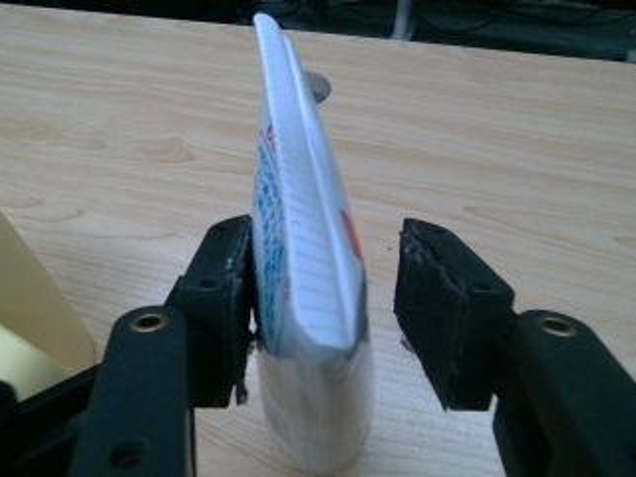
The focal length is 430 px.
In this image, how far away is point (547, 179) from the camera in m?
0.259

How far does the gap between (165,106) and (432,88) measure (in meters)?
0.197

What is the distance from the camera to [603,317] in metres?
0.206

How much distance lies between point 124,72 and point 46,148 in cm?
9.8

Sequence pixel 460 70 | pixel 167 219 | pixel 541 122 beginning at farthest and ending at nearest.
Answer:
pixel 460 70, pixel 541 122, pixel 167 219

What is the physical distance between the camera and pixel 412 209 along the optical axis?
0.248 m

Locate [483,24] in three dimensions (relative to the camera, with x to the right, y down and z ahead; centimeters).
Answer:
(59.8, -77.5, 159.7)

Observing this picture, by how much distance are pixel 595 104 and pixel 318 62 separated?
0.197 m

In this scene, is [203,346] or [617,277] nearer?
[203,346]

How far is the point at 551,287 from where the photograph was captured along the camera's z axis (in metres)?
0.216

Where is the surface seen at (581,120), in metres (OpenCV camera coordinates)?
(0.171, -0.077, 0.291)

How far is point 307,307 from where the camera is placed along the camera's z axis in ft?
0.226

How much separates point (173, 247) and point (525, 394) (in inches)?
8.01

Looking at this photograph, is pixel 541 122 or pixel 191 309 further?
pixel 541 122

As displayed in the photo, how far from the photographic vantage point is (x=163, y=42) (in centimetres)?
37.5

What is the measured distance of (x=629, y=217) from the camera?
0.241 m

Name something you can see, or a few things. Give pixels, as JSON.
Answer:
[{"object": "white toothpaste tube", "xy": [309, 229]}]

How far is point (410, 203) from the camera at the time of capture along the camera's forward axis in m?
0.251
